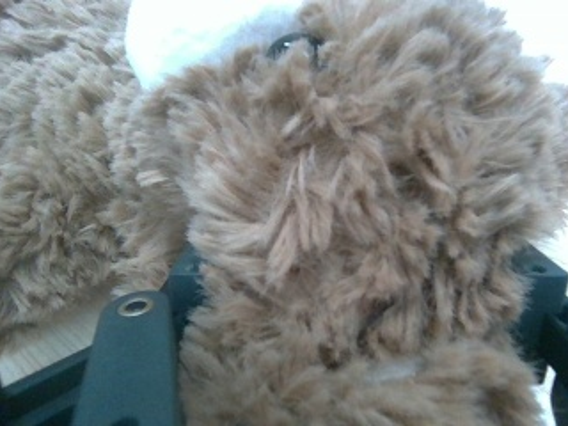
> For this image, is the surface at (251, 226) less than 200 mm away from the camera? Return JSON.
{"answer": true}
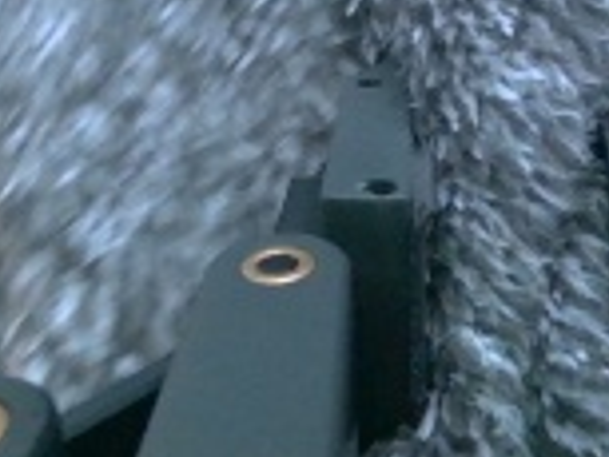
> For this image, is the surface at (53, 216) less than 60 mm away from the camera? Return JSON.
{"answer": false}
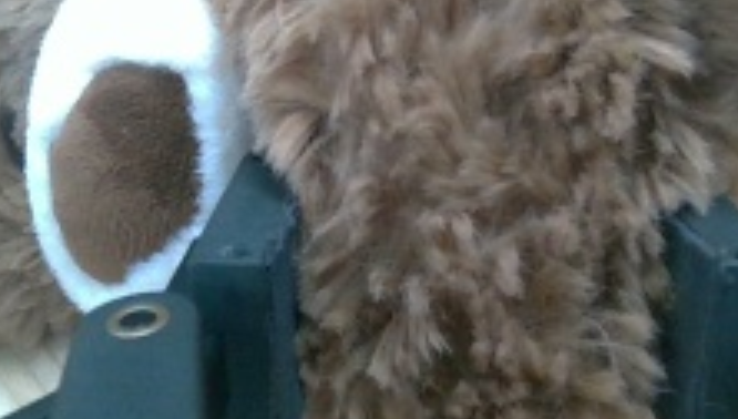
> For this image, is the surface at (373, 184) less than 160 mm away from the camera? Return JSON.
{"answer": true}
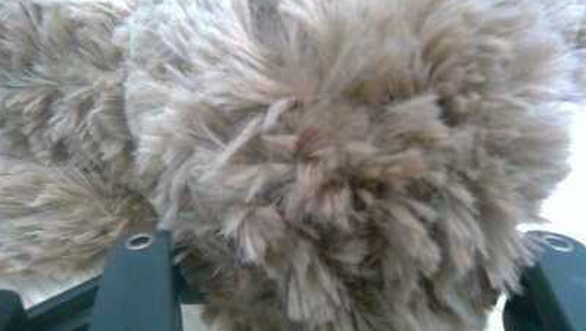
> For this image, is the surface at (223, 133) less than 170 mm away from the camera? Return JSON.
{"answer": true}
